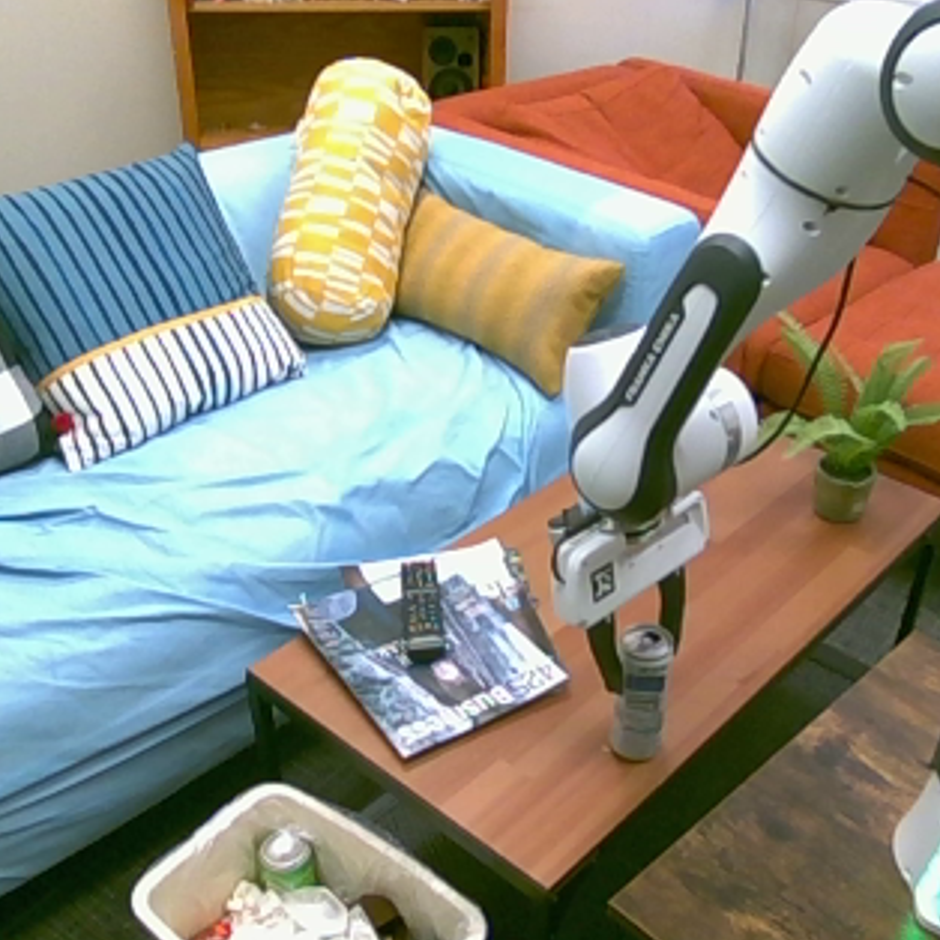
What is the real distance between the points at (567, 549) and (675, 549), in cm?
14.3
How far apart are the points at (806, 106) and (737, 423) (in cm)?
28.2
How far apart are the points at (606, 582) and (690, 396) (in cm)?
26.1
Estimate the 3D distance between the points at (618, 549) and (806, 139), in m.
0.426
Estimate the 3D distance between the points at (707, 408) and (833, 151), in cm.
24.9
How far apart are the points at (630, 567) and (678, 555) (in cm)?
7.3
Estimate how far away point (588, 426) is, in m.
0.946
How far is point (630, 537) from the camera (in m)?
1.097
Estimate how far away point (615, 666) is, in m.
1.138
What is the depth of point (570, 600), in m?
1.075
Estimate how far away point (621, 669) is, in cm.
114.3
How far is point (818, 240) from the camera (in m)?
0.815
